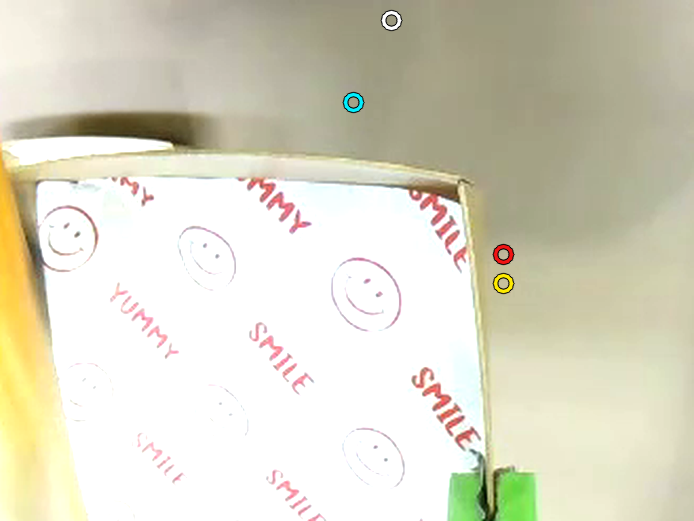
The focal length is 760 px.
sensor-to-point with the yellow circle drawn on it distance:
33.4 cm
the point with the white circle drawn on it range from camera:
30.9 cm
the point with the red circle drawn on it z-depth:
32.9 cm
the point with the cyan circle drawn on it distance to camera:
32.6 cm
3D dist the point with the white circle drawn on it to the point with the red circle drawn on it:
11.2 cm
